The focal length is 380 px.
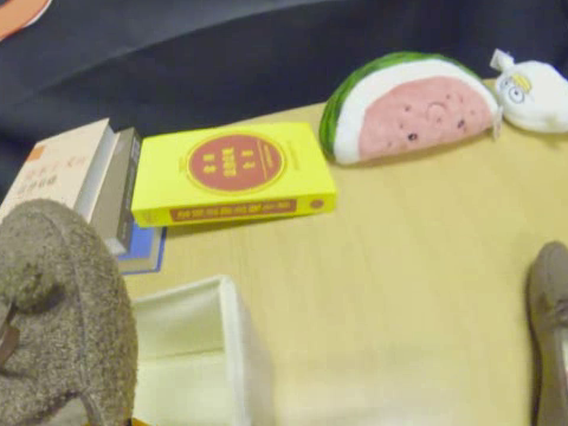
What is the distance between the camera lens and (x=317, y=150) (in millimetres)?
544

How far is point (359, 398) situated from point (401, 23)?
0.789 metres

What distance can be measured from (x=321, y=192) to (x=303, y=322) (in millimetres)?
185

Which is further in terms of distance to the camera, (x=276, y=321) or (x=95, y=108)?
(x=95, y=108)

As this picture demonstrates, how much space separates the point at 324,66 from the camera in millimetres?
751

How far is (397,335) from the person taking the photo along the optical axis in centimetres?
36.9

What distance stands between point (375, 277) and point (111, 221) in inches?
13.35

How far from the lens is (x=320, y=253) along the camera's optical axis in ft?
1.516

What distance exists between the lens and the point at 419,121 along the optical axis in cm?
51.2

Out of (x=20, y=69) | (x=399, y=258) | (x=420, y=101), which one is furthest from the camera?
(x=20, y=69)

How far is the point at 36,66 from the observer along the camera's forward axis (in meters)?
0.604

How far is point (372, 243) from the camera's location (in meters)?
0.468

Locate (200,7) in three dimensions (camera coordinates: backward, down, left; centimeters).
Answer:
(-61.9, -44.9, 10.9)

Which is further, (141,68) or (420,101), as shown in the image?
(141,68)

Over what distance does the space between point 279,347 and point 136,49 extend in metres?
0.648

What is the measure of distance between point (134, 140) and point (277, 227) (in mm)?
297

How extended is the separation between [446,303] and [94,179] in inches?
19.42

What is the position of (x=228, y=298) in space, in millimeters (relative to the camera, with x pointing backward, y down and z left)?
(-251, 66, 36)

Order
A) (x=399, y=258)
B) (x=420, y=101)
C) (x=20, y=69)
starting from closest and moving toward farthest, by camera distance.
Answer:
(x=399, y=258)
(x=420, y=101)
(x=20, y=69)

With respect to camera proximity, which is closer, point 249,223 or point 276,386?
point 276,386

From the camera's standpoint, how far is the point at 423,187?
53.1cm

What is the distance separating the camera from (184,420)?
0.302 metres

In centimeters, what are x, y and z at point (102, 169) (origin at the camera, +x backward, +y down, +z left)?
(-51.3, -7.8, 26.1)
